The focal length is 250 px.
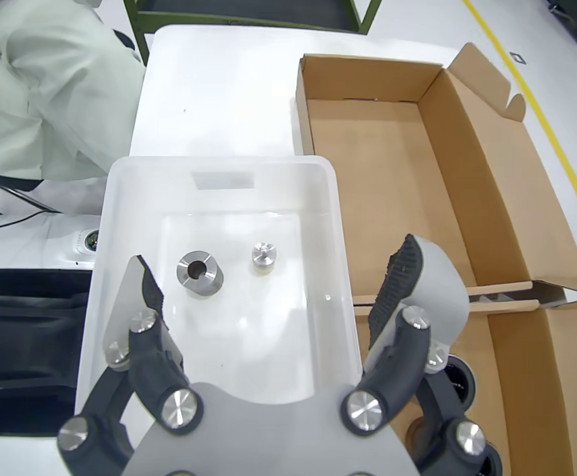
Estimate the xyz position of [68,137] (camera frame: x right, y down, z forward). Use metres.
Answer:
(-0.369, -0.169, 0.388)

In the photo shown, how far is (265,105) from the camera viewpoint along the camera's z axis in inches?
14.65

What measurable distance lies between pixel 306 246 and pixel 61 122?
433mm

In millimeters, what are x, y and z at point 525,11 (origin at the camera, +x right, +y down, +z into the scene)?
(2193, -2098, 1982)

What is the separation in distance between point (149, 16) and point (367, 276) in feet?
2.798

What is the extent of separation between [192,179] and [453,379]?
0.307 m

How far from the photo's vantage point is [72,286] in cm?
52.4

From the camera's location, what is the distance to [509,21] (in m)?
1.813

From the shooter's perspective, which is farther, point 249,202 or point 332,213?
point 249,202

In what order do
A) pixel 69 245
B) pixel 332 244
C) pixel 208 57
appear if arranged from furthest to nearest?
1. pixel 69 245
2. pixel 208 57
3. pixel 332 244

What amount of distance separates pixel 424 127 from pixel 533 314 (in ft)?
0.975

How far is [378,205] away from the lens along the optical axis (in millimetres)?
331

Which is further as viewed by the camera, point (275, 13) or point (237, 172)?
point (275, 13)

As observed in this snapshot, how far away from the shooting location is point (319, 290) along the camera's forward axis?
25.4cm

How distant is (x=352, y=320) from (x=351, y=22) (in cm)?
95.0

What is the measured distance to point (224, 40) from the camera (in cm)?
41.0

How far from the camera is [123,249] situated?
0.221 m

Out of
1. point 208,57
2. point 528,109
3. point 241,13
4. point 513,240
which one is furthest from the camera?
point 528,109

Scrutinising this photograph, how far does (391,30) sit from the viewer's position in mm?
1463

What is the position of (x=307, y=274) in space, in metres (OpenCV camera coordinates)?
(0.021, 0.043, 0.289)

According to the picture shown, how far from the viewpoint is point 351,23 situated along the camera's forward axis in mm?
754

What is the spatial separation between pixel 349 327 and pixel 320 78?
337mm

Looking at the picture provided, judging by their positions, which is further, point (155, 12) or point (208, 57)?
point (155, 12)
